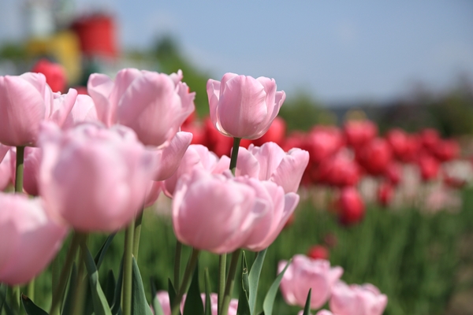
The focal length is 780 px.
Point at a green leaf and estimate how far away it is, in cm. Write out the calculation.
Pixel: (103, 250)
Opposite edges: (97, 269), (115, 232)
Apparent span = sqrt((115 - 97)^2 + (269 - 232)^2) = 41 px
Physical span: about 3.1 cm
Distance from the camera = focal length * physical span / apparent span = 780 * 3.1 / 41 = 59.0 cm
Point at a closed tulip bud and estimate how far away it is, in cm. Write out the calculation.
Pixel: (93, 176)
Opposite edges: (42, 157), (144, 194)
Apparent span = sqrt((144 - 42)^2 + (194 - 157)^2) = 109 px
Physical span: about 5.6 cm
Distance from the camera = focal length * physical span / apparent span = 780 * 5.6 / 109 = 40.1 cm
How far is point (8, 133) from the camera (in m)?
0.501
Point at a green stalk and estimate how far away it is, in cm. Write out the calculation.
Pixel: (223, 256)
Opposite edges: (218, 313), (237, 138)
Apparent span = sqrt((237 - 218)^2 + (313 - 138)^2) = 176 px
Physical span: about 12.9 cm
Distance from the camera = focal length * physical span / apparent span = 780 * 12.9 / 176 = 57.2 cm
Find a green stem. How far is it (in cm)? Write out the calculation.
Pixel: (17, 190)
Opposite edges: (16, 312), (20, 146)
Apparent span = sqrt((20 - 16)^2 + (312 - 146)^2) = 166 px
Physical span: about 11.4 cm
Distance from the camera = focal length * physical span / apparent span = 780 * 11.4 / 166 = 53.6 cm
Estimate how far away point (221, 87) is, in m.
0.599
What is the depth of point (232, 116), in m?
0.593
